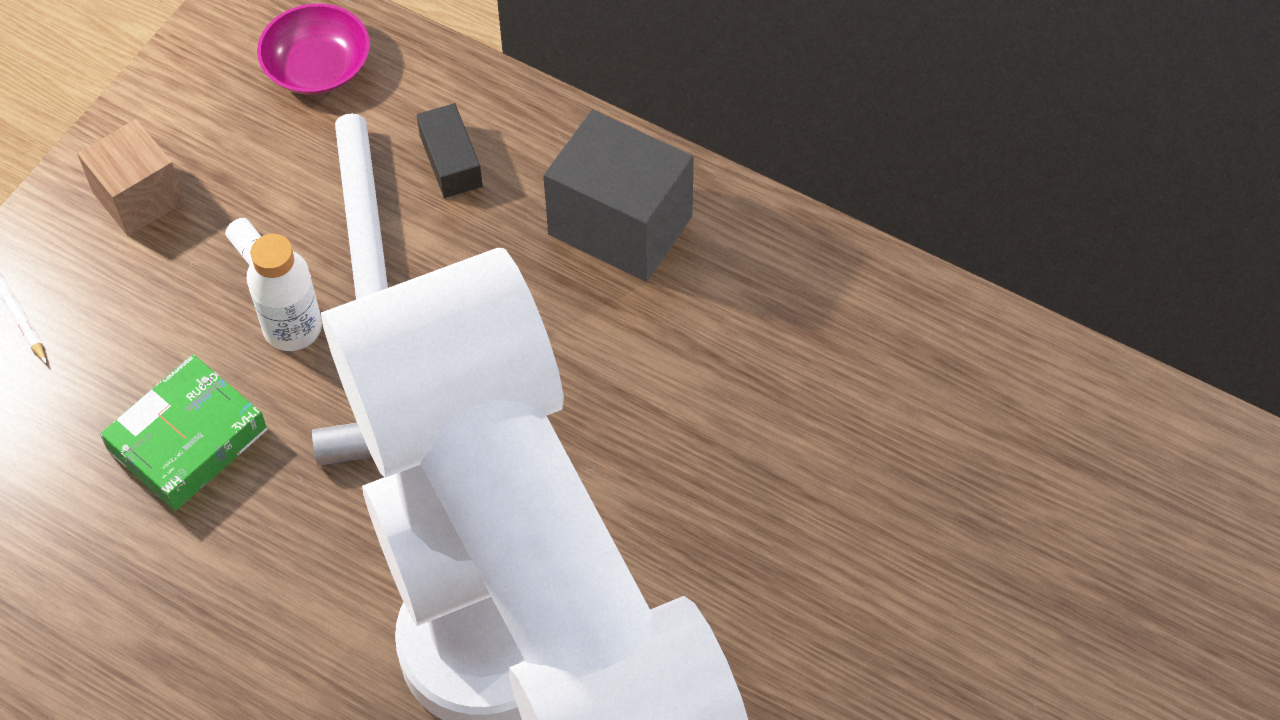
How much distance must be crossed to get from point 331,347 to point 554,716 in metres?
0.230

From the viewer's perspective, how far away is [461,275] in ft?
3.621

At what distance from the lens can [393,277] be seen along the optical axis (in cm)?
165.3

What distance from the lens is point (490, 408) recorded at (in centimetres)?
109.1

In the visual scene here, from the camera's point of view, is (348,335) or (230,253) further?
(230,253)

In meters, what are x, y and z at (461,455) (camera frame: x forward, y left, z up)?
(1.090, 0.091, -0.049)

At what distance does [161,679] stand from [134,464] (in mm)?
160

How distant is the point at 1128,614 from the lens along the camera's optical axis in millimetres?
1503

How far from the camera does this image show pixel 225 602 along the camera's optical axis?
1.514 metres

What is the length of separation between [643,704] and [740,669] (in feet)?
1.364

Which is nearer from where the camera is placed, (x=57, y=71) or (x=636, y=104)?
(x=636, y=104)

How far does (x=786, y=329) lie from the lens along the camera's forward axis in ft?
5.334

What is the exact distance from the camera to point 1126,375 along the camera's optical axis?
1.602 meters

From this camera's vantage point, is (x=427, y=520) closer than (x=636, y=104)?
Yes

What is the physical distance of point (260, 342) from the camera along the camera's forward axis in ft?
5.329

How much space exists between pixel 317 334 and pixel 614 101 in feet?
2.873

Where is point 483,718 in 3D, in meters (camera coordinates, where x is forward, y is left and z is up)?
(1.443, 0.106, -0.242)
